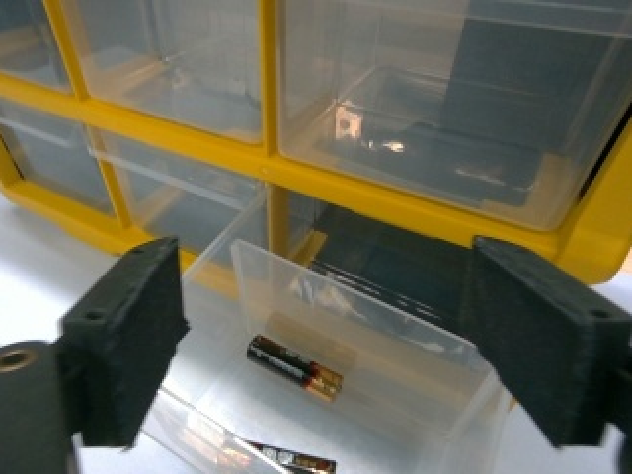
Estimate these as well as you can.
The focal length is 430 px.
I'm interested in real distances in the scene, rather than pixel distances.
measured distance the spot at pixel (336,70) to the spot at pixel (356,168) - 40 millimetres
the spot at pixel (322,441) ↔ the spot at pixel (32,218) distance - 288 millimetres
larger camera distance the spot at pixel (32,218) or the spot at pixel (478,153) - The spot at pixel (32,218)
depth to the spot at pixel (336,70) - 156 millimetres
